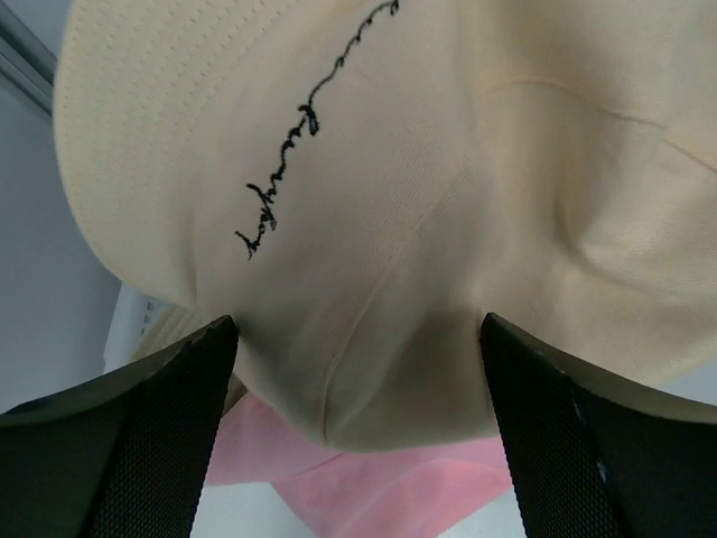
Along the camera's viewing axis, pixel x=57, y=39 is 29.2 cm out.
Along the camera's viewing axis, pixel x=225, y=123 is 12.4 cm out.
Along the camera's viewing axis, pixel x=89, y=351 is 41.0 cm out.
Along the camera's viewing axis, pixel x=464, y=184 is 12.5 cm out.
Along the camera's viewing axis, pixel x=686, y=308 is 14.0 cm out.
Along the camera's viewing axis, pixel x=95, y=133 is 12.6 cm out.
From the viewpoint of this photo, pixel x=624, y=67 is 11.8 cm away.
